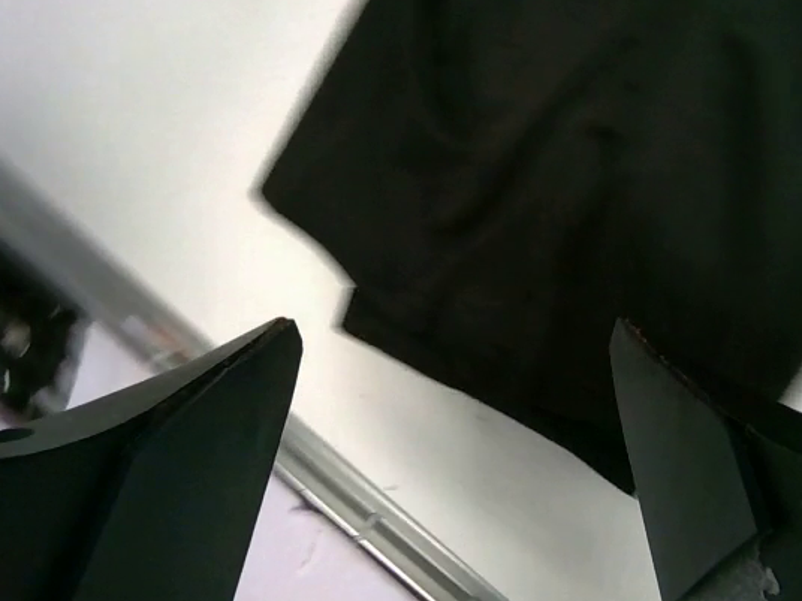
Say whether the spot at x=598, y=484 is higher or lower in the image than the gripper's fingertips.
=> Lower.
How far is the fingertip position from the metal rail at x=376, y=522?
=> About 17.6 cm.
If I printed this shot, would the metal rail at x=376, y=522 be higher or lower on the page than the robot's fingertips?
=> Lower.
